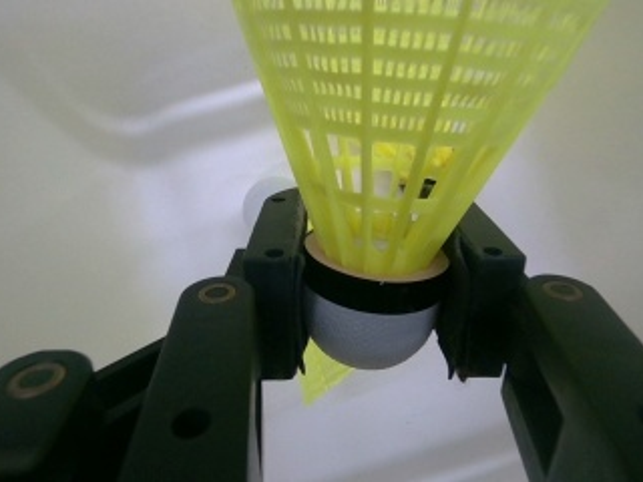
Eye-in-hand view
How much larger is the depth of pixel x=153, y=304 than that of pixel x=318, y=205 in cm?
10.5 cm
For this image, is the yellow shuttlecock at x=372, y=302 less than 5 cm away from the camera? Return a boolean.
False
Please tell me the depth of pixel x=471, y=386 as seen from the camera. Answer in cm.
18.7 cm
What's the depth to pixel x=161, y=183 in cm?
18.6 cm
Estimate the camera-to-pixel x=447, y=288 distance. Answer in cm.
9.1 cm
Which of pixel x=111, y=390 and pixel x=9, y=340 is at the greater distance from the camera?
Pixel x=9, y=340
